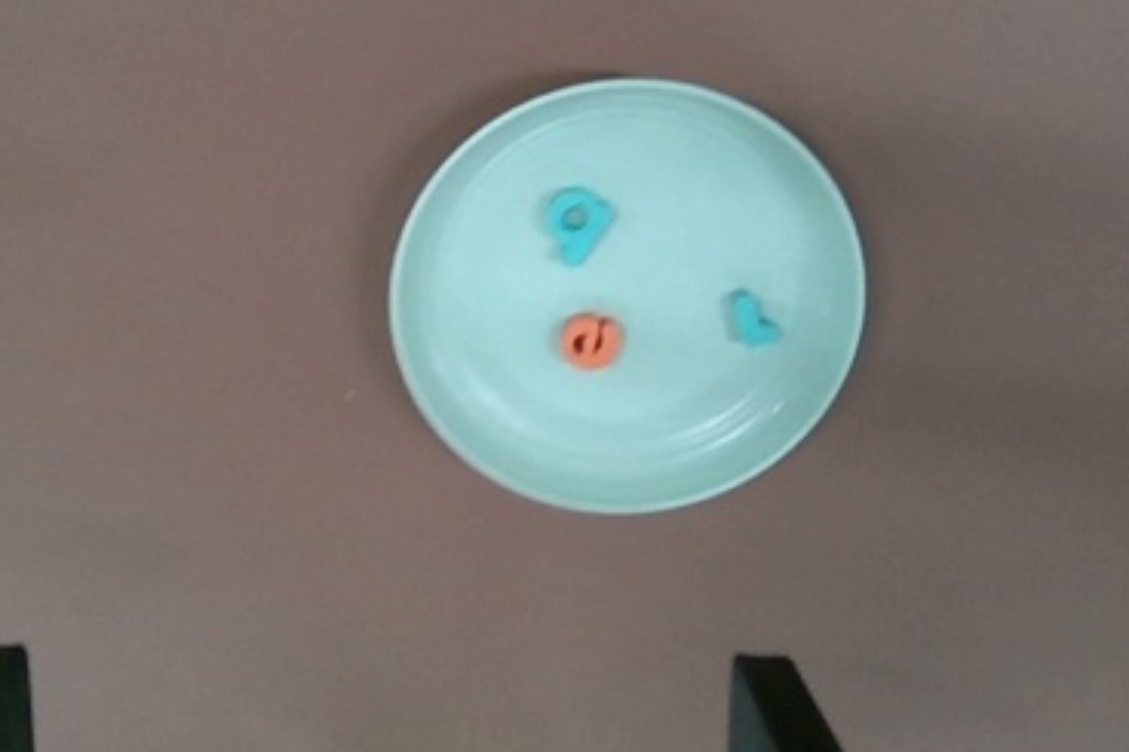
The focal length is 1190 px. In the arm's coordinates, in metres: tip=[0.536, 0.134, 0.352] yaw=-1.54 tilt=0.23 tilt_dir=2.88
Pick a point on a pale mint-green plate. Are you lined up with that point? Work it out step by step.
Pale mint-green plate: pixel (725, 210)
Going straight down, the gripper lands at: (489, 123)
Gap right in the picture ≈ 0.099 m
Gap up in the picture ≈ -0.043 m
Picture right, in the arm's axes = (cos(yaw), sin(yaw)) = (cos(-1.54), sin(-1.54)) = (0.031, -1.000)
Picture up, in the arm's axes = (-sin(yaw), cos(yaw)) = (1.000, 0.031)
Move = gap right × picture right + gap up × picture up = 0.099 × (0.031, -1.000) + (-0.043) × (1.000, 0.031) = (-0.040, -0.100) m
New position = tip + move = (0.536, 0.134) + (-0.040, -0.100) = (0.496, 0.034) m
Length of the move = √((-0.040)² + (-0.100)²) = 0.108 m
Lined up (within 0.02 m)? 0.108 ≥ 0.02, so no
